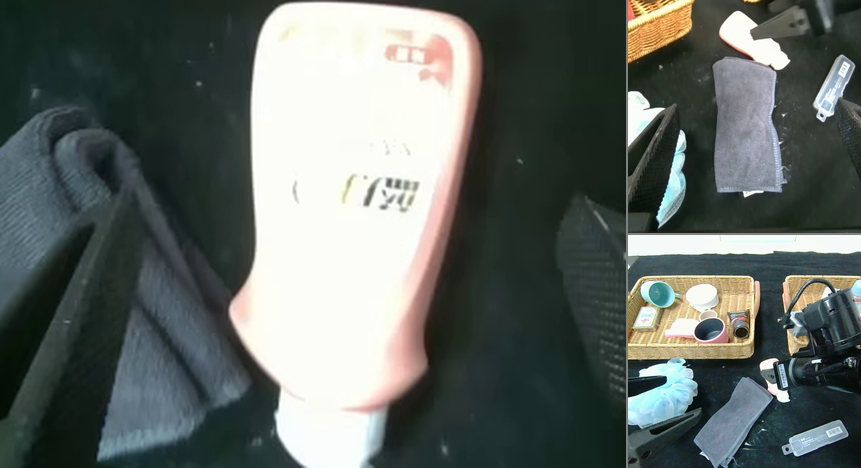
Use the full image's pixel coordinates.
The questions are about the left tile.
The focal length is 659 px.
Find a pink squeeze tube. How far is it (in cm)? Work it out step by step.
Location: (354, 275)
Opposite edges: (255, 230), (442, 255)
Size in the image = sqrt((442 - 255)^2 + (255 - 230)^2) = 189 px
True size: about 4.5 cm
Distance = focal length * true size / size in the image = 659 * 4.5 / 189 = 15.7 cm
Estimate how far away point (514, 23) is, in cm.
16.3
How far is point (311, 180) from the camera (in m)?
0.15
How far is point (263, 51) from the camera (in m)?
0.15
